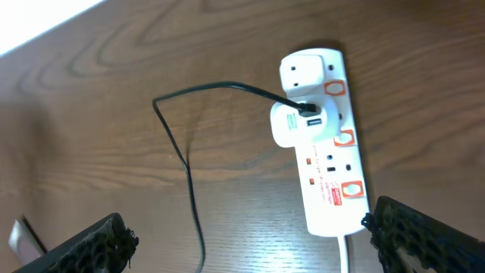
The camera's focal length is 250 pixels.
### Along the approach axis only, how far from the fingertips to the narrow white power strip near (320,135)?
6.0 in.

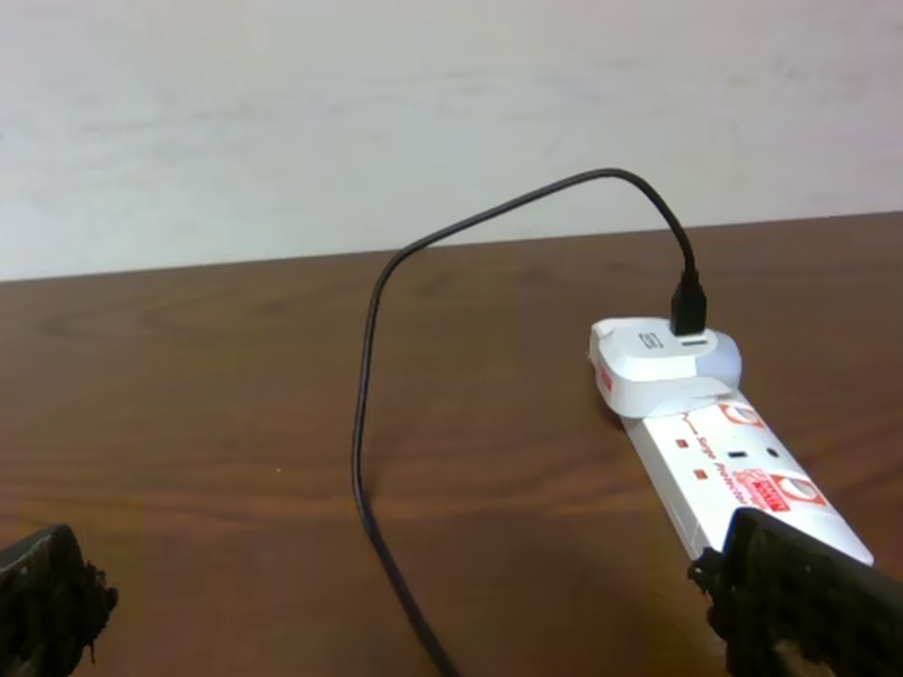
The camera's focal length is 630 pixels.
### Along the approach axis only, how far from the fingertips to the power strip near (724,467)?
7.0 in.

